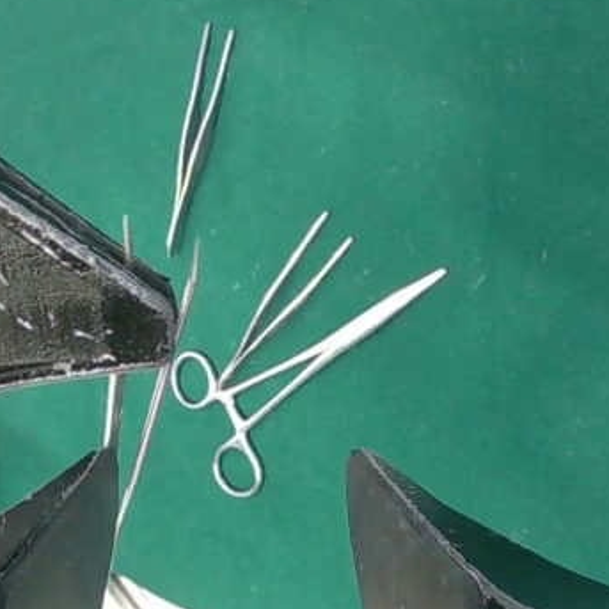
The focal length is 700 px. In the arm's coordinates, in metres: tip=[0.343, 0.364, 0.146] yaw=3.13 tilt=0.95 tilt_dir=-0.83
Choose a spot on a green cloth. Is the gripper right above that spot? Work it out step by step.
Green cloth: at (547, 121)
Spot straight below the gripper: (485, 370)
Offset right in the image ≈ 0.015 m
Offset up in the image ≈ 0.078 m
Image right, in the arm's axes = (cos(yaw), sin(yaw)) = (cos(3.13), sin(3.13)) = (-1.000, 0.012)
Image up, in the arm's axes = (-sin(yaw), cos(yaw)) = (-0.012, -1.000)
Move = offset right · image right + offset up · image up = 0.015 · (-1.000, 0.012) + 0.078 · (-0.012, -1.000) = (-0.016, -0.078) m
Goal = tip + move = (0.343, 0.364) + (-0.016, -0.078) = (0.327, 0.286) m
Distance to move = √((-0.016)² + (-0.078)²) = 0.080 m
Lined up (within 0.02 m)? 0.080 ≥ 0.02, so no
